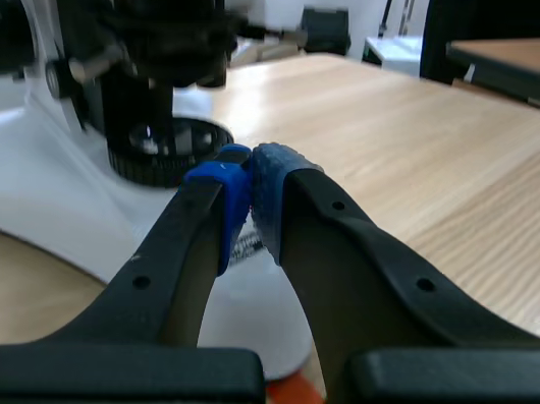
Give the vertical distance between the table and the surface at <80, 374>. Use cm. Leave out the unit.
13.3
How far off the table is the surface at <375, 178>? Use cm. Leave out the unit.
0.0
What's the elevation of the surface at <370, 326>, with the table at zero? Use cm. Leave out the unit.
11.4
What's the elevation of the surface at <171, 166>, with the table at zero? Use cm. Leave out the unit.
8.4
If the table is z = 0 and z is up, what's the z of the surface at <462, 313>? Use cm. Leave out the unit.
12.6
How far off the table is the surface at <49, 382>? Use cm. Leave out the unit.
13.3
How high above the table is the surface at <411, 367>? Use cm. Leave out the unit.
13.5
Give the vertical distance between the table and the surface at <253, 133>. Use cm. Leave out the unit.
0.0
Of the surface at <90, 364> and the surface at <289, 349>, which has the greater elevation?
surface at <90, 364>
